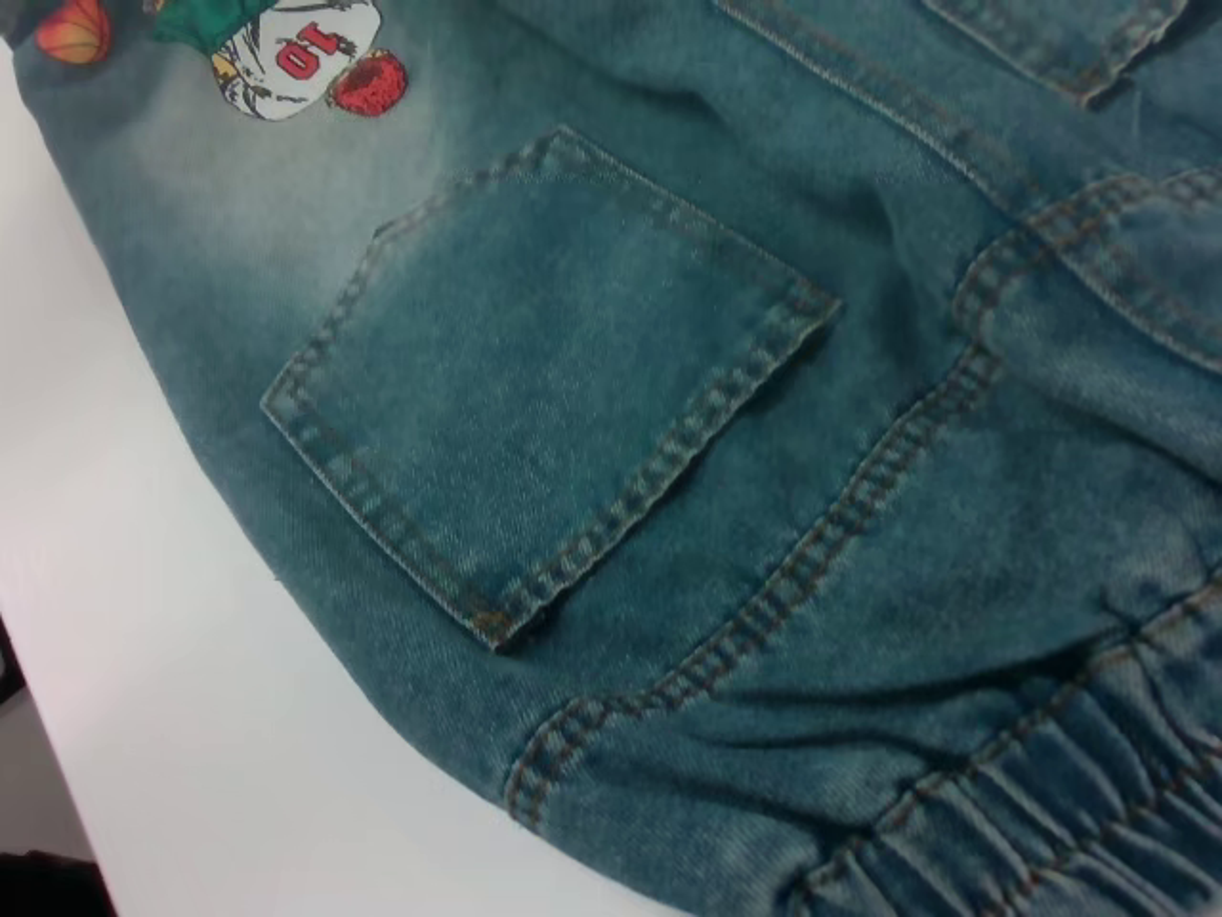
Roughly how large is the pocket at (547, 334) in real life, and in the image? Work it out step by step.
True span ~ 12.0 cm
Edge pixels: (366, 530), (674, 199)
Span in the image = sqrt((674 - 366)**2 + (530 - 199)**2) = 452 px
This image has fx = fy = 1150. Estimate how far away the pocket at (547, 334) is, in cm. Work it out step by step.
Distance = focal length * true span / span in the image = 1150 * 12.0 / 452 = 30.5 cm
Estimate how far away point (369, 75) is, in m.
0.393
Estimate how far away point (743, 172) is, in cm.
30.6
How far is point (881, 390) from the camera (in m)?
0.264
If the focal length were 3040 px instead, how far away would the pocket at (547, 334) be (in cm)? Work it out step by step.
Distance = focal length * true span / span in the image = 3040 * 12.0 / 452 = 80.7 cm
